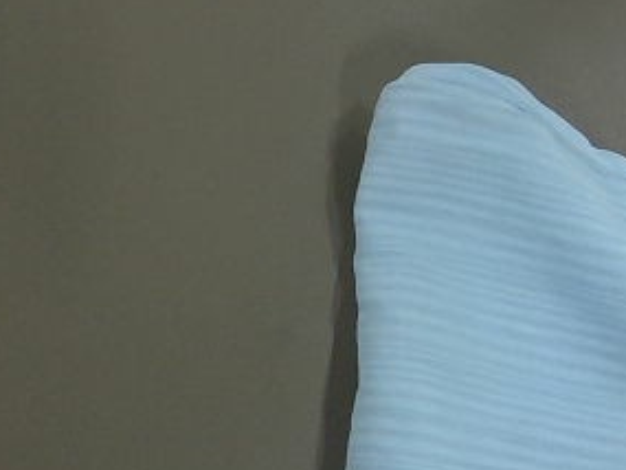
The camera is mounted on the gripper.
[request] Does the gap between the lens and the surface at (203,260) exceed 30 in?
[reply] No.
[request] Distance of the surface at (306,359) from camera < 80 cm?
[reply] Yes.
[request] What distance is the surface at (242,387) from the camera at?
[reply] About 31.6 cm.
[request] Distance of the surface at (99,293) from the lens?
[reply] About 30.9 cm.
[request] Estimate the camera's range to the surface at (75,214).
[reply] About 31.2 cm.
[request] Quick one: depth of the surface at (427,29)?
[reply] About 36.7 cm.
